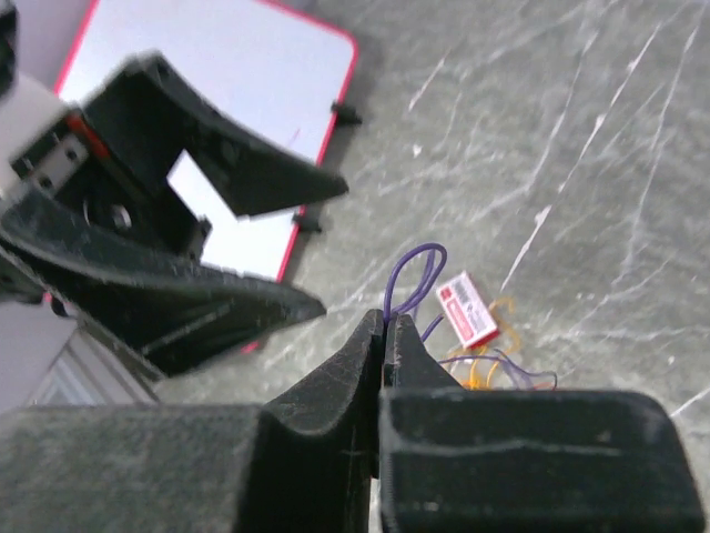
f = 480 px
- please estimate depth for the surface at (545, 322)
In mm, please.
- Somewhere near 441 millimeters.
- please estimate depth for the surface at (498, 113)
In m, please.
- The depth is 0.542 meters.
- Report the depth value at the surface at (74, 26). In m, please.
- I'd estimate 0.594 meters.
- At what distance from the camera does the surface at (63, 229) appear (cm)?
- It's about 18.6 centimeters away.
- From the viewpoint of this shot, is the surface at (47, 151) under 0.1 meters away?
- No
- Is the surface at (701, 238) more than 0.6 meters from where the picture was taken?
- No
